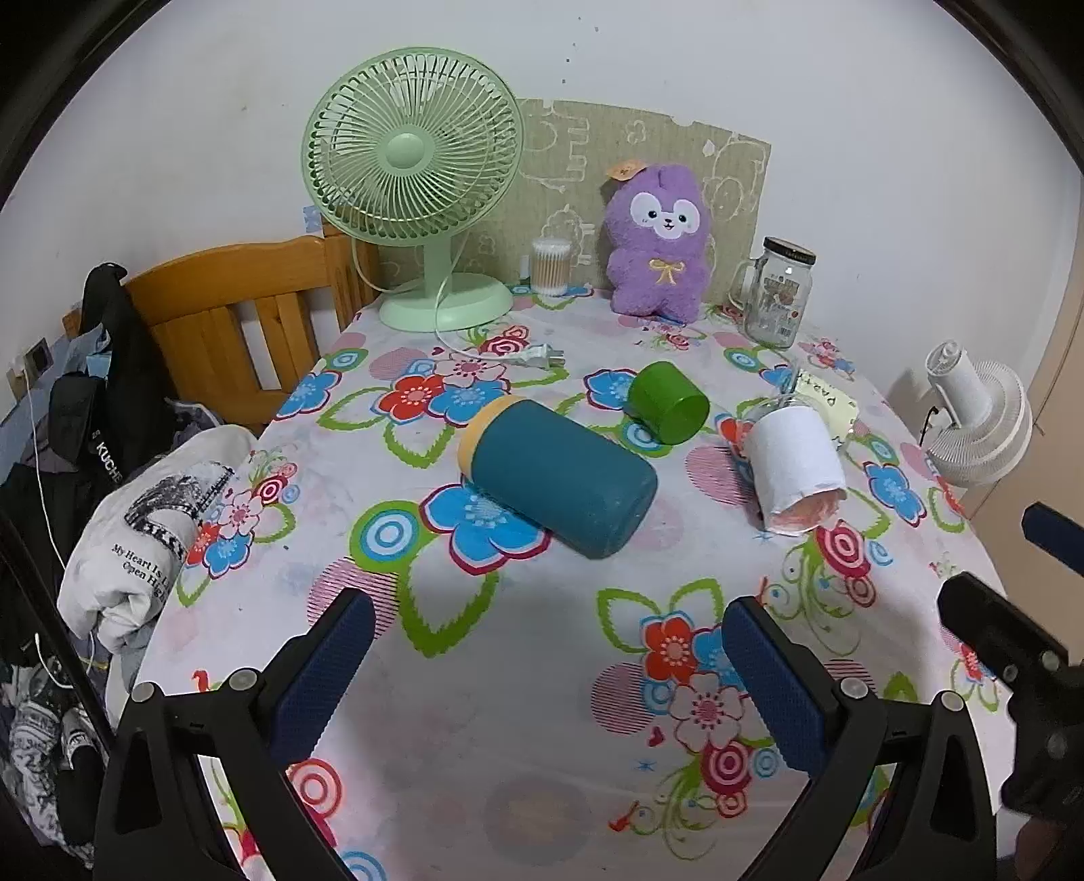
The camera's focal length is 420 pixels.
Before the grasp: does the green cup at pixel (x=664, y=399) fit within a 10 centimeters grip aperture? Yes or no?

Yes

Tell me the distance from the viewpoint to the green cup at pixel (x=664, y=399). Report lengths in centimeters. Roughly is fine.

30 centimeters

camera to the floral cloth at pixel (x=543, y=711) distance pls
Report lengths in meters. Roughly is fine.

0.18 meters

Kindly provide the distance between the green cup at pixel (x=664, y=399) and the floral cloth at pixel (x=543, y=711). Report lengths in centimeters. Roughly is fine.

22 centimeters

